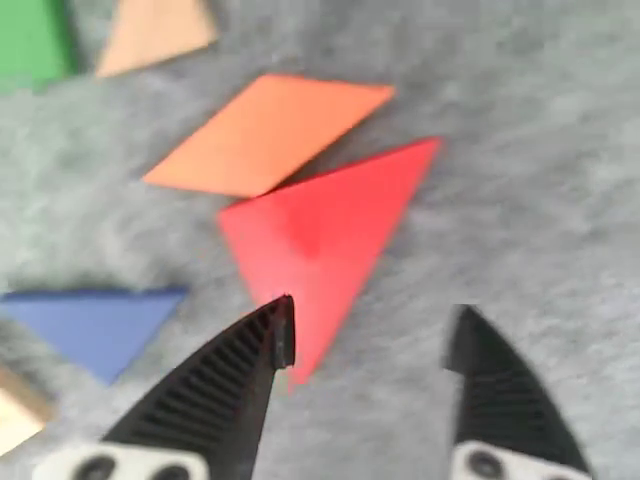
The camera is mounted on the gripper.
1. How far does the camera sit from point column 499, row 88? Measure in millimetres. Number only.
135
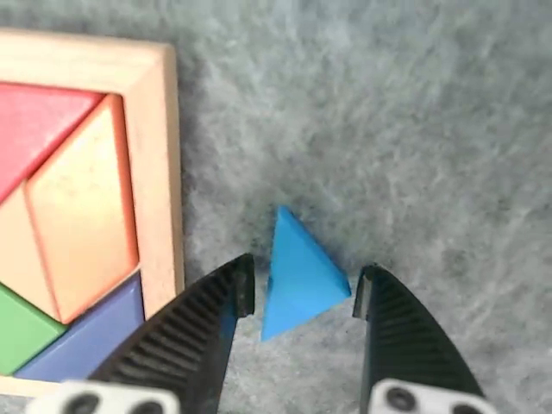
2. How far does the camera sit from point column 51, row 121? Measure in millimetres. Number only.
95
